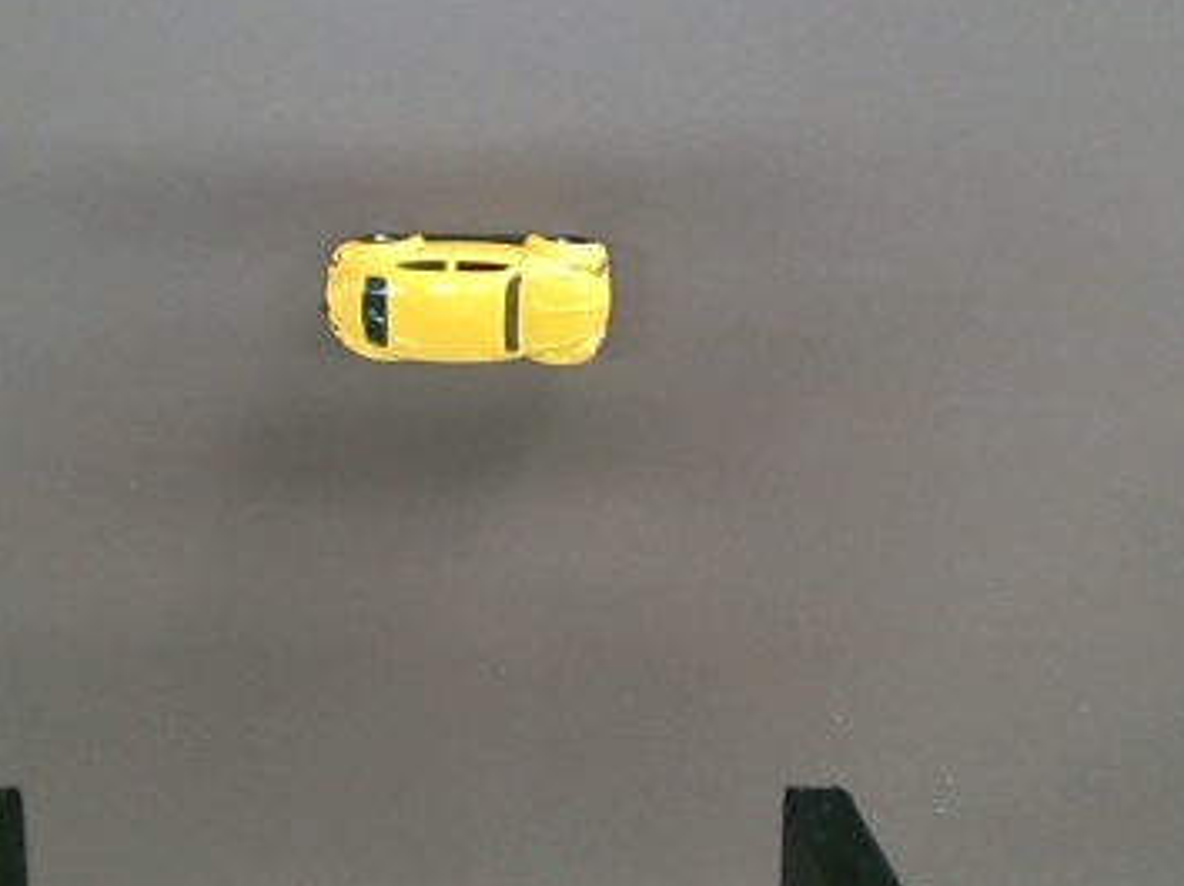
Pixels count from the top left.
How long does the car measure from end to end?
10.4 centimetres

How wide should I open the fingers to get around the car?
4.7 centimetres

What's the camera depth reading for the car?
46.4 centimetres

